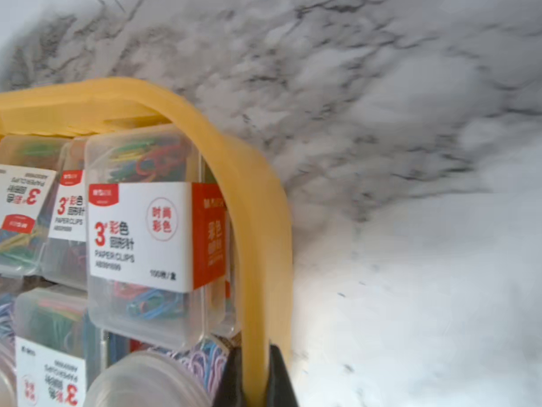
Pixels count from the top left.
The depth of the spot at pixel column 170, row 233 is 9 centimetres.
The depth of the spot at pixel column 443, row 316 is 12 centimetres.
The depth of the spot at pixel column 258, row 346 is 8 centimetres.
The depth of the spot at pixel column 291, row 268 is 14 centimetres.
The depth of the spot at pixel column 458, row 196 is 12 centimetres.
The depth of the spot at pixel column 509, row 224 is 11 centimetres.
